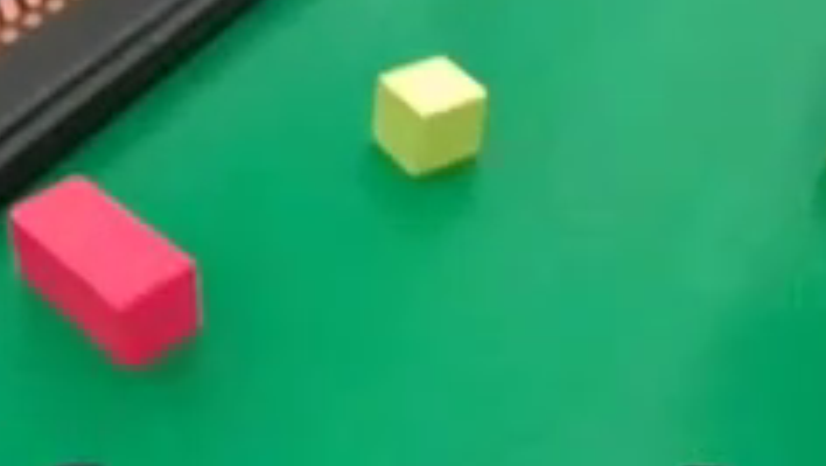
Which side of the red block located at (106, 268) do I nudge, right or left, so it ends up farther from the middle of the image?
Right.
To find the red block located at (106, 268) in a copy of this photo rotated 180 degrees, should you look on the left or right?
Right.
